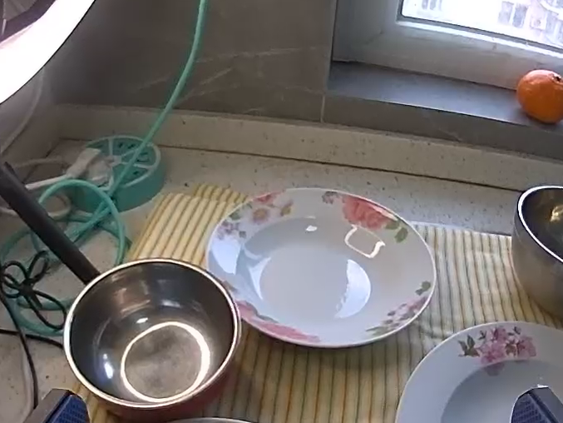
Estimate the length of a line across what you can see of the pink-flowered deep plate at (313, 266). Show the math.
True size ≈ 17.7 cm
Opposite edges: (207, 250), (433, 285)
Size in the image = √((433 − 207)² + (285 − 250)²) = 229 px
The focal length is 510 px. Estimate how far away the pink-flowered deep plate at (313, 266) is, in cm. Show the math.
Depth = focal length × true size / size in the image = 510 × 17.7 / 229 = 39.4 cm
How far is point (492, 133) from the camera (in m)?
0.58
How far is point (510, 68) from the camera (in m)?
0.64
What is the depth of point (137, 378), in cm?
31.5
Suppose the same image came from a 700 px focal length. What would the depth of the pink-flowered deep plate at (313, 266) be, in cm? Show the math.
Depth = focal length × true size / size in the image = 700 × 17.7 / 229 = 54.1 cm
